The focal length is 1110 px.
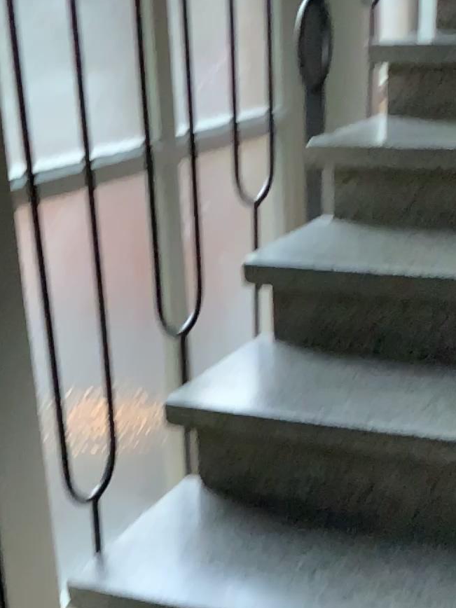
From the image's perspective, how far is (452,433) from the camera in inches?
64.3

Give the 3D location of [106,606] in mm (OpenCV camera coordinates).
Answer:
(-170, 419, 1519)

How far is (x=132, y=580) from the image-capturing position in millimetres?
1541

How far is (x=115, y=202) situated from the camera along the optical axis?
246 centimetres

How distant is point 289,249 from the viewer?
85.3 inches

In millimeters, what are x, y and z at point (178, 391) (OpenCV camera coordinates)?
(-82, 146, 1867)

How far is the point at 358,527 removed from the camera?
1.68 meters

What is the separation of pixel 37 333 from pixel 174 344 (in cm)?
104

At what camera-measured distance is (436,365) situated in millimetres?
1876

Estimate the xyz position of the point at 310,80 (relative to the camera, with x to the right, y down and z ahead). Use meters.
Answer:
(0.21, -0.57, 2.93)

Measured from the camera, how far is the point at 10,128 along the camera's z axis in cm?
176

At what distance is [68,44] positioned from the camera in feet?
7.53

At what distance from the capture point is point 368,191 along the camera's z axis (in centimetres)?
223
